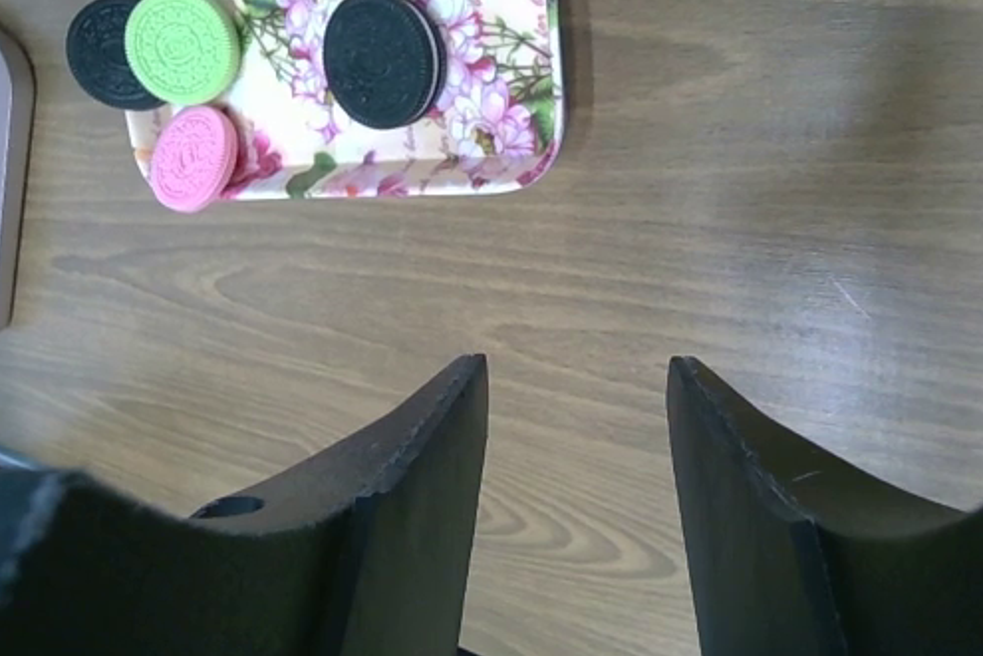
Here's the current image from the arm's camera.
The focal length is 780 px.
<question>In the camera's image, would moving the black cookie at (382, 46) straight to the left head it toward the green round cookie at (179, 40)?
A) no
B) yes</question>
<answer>B) yes</answer>
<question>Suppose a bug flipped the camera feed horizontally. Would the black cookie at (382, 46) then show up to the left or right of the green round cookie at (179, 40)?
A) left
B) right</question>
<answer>A) left</answer>
